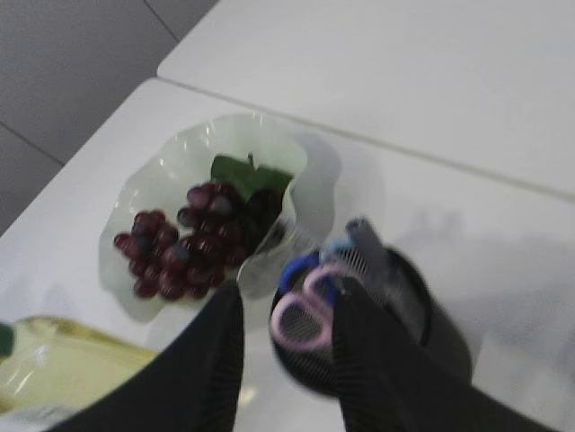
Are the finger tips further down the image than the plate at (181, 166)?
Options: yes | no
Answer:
yes
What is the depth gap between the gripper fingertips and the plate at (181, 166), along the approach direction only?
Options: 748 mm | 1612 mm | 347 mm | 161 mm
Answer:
347 mm
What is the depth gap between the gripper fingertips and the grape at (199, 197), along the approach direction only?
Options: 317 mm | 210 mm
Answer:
210 mm
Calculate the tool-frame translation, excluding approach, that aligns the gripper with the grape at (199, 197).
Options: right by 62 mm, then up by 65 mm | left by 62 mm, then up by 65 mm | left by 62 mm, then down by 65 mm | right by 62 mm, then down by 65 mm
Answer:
left by 62 mm, then down by 65 mm
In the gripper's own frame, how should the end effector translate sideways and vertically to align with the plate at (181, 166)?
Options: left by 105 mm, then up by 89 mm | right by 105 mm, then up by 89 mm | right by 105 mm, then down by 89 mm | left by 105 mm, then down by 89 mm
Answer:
left by 105 mm, then down by 89 mm
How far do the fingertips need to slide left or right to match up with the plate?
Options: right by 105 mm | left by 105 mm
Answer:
left by 105 mm
